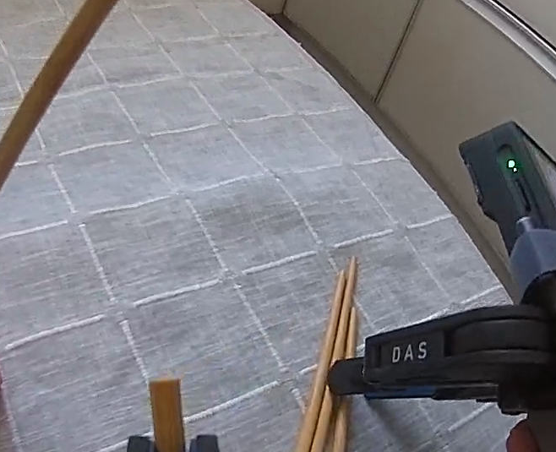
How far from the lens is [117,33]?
0.50 m

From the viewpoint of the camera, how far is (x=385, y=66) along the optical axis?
106.2 cm

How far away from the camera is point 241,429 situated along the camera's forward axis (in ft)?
0.85

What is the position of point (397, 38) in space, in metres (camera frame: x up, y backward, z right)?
(0.377, -1.015, 0.247)

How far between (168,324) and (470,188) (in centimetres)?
78.0

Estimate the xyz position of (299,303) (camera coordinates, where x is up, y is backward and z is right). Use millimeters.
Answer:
(-47, -327, 13)

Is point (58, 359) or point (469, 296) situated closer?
point (58, 359)

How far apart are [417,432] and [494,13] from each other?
2.495 feet

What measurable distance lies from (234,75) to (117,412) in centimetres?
34.6

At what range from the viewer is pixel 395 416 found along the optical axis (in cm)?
29.4

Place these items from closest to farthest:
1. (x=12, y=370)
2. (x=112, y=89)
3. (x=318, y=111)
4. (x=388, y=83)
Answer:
(x=12, y=370)
(x=112, y=89)
(x=318, y=111)
(x=388, y=83)

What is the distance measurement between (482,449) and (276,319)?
154 millimetres

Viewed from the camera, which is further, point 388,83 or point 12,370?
point 388,83

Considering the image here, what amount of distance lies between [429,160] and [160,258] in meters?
0.80

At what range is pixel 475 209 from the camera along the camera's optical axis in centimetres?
93.6

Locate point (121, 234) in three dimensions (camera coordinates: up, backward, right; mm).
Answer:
(-4, -321, -95)

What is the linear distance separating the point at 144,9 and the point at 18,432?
0.47 meters

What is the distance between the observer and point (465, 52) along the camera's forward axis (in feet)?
2.90

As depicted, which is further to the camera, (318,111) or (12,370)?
(318,111)

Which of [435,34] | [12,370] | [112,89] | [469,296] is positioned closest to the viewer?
[12,370]

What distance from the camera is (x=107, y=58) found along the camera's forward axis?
46.2 centimetres

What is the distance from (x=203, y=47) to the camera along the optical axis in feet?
1.71

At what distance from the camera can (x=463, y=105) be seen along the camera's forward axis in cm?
91.4
